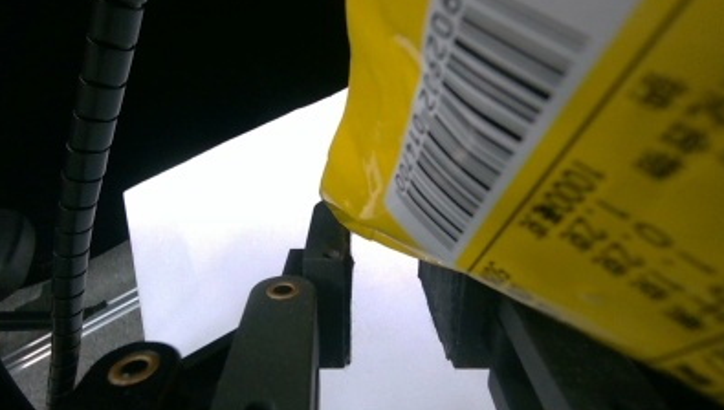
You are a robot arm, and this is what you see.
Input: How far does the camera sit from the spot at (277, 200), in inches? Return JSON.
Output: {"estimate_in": 12.1}
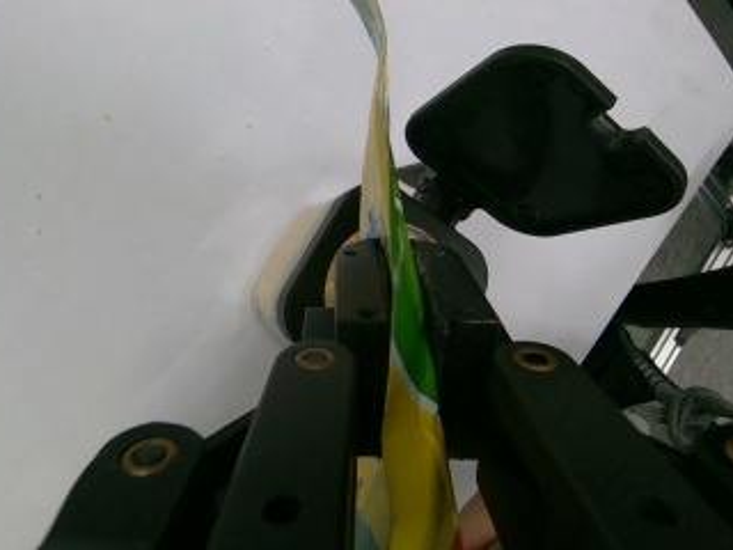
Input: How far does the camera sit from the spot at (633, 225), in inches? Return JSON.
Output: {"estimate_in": 13.9}
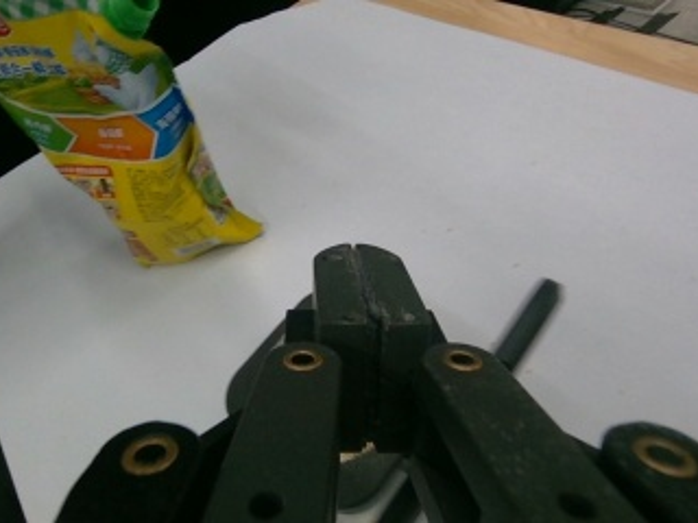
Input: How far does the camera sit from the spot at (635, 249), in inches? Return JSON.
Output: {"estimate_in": 11.2}
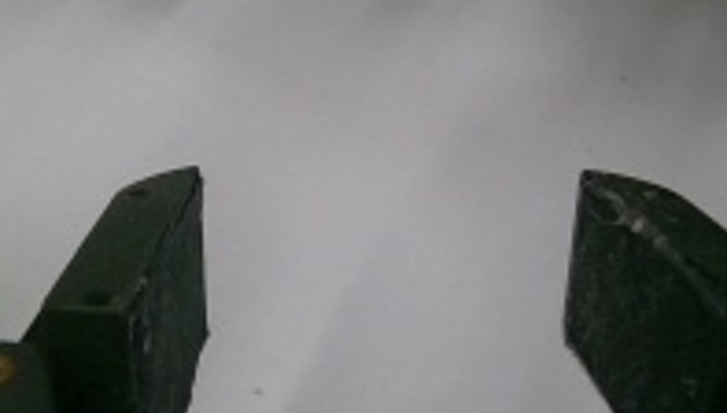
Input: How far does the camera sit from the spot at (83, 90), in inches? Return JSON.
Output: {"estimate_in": 8.3}
